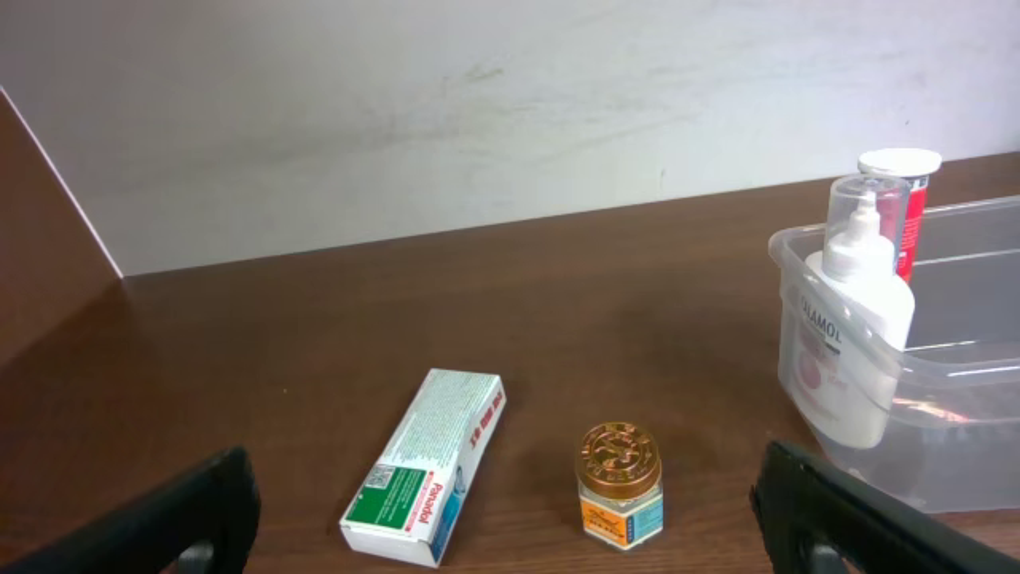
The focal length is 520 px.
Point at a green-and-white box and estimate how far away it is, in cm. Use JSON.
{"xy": [427, 485], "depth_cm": 26.5}
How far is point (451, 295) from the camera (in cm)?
49.7
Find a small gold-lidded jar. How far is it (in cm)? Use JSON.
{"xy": [620, 480], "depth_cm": 23.0}
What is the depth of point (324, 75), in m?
0.552
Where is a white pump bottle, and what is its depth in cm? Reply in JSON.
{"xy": [845, 342], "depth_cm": 23.7}
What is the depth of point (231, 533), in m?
0.087
